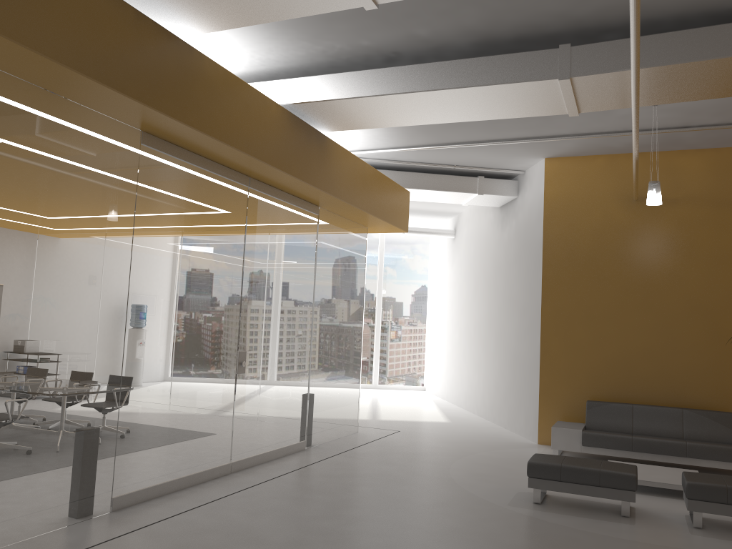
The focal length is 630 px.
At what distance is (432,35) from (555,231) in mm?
4778

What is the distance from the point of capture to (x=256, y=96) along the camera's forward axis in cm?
637

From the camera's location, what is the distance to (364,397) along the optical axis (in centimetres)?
1534

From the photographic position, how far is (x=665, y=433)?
865 cm

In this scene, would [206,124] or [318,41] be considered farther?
[318,41]

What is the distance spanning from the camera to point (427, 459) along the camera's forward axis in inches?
323

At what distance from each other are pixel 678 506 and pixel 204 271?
536 centimetres

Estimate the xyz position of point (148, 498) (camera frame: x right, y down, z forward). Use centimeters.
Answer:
(-197, 202, 573)

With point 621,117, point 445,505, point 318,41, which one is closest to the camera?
point 445,505

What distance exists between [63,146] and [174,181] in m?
1.29

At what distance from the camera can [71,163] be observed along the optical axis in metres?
4.90

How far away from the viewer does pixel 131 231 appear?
18.0ft

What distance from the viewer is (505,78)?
6025 mm

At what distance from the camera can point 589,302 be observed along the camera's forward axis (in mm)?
9674

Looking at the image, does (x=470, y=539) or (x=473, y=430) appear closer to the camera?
(x=470, y=539)

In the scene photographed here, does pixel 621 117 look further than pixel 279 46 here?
Yes

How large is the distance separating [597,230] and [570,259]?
0.59m

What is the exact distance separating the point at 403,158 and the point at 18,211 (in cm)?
698

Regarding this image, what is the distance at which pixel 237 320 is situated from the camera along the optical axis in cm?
700

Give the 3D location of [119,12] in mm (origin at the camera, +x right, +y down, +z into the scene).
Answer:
(-1822, -1938, 4689)

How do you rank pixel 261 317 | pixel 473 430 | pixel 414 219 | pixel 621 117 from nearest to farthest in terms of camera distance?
1. pixel 261 317
2. pixel 621 117
3. pixel 473 430
4. pixel 414 219

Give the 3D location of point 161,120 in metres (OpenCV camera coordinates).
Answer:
(-1.71, -1.29, 5.29)

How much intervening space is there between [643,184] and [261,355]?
6.24 metres
